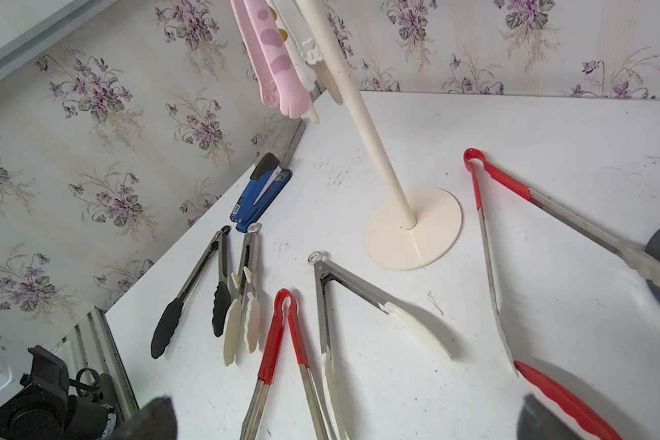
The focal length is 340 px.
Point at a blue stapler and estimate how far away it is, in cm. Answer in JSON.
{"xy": [253, 202], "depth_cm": 65.1}
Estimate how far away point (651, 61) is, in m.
0.460
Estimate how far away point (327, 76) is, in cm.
33.8
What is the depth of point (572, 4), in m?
0.477
